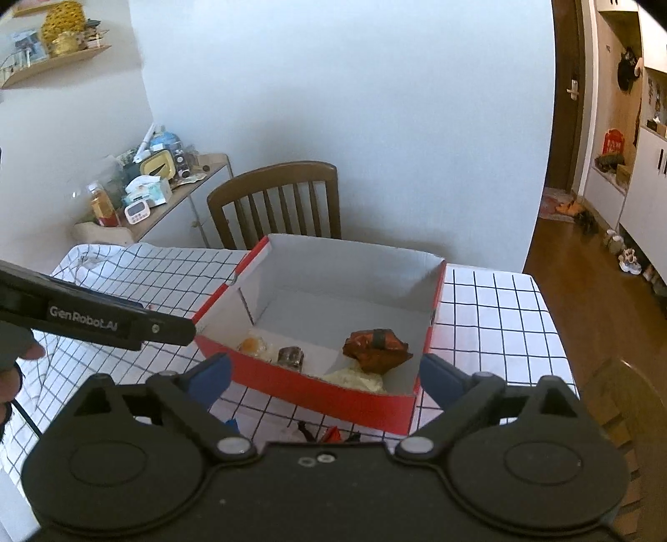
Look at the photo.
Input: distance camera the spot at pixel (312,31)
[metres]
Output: 0.797 m, roughly.
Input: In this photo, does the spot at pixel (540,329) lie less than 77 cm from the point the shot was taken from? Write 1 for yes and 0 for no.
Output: 1
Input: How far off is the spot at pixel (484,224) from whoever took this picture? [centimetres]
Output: About 115.1 cm.
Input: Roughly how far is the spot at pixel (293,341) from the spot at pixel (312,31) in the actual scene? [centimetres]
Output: About 100.6 cm apart.
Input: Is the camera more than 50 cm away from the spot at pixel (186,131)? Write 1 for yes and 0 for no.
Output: 1
